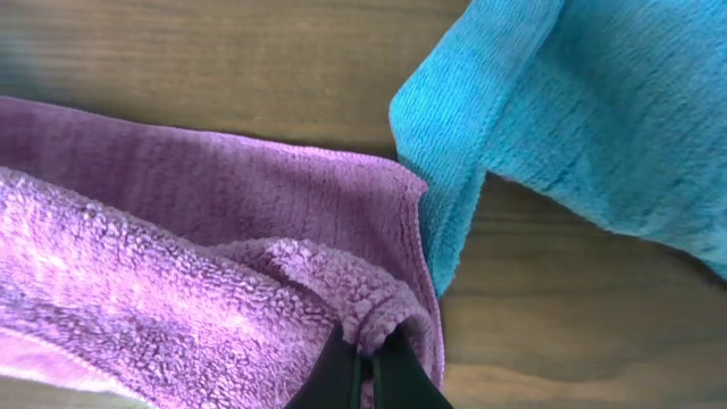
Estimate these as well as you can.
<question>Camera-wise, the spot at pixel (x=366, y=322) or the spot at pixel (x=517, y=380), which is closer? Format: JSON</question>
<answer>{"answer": "spot at pixel (x=366, y=322)"}</answer>
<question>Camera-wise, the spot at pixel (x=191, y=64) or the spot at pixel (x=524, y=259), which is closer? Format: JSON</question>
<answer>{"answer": "spot at pixel (x=524, y=259)"}</answer>
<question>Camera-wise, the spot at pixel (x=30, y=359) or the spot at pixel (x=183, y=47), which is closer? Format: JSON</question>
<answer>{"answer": "spot at pixel (x=30, y=359)"}</answer>
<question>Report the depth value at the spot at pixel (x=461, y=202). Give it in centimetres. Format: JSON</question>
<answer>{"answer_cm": 16}</answer>
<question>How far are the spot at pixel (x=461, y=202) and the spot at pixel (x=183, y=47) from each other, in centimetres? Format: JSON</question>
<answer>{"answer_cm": 17}</answer>
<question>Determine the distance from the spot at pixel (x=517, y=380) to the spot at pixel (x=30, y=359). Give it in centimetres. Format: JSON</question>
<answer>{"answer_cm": 21}</answer>
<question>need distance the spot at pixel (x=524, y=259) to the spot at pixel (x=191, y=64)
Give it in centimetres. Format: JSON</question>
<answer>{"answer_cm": 20}</answer>
